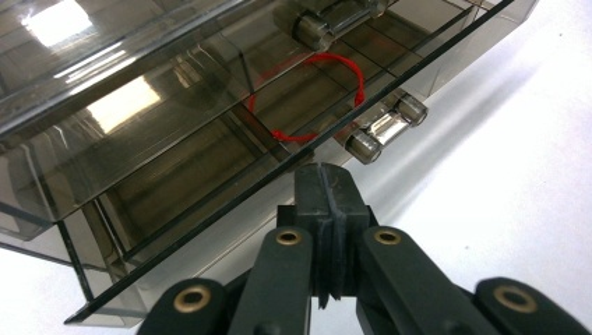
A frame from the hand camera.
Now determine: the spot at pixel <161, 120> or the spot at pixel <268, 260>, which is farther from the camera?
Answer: The spot at pixel <161, 120>
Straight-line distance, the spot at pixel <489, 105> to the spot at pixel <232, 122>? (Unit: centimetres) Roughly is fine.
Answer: 16 centimeters
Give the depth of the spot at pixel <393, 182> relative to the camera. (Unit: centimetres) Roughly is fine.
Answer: 16 centimeters
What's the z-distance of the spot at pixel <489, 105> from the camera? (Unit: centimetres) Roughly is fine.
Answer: 18 centimeters
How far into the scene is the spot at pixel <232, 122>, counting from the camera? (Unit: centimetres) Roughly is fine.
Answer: 18 centimeters
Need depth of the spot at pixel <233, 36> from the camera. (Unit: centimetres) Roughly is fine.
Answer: 8 centimeters
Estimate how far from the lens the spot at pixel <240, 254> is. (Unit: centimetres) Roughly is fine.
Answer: 14 centimeters
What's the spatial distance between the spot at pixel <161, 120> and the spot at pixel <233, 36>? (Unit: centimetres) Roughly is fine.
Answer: 3 centimeters
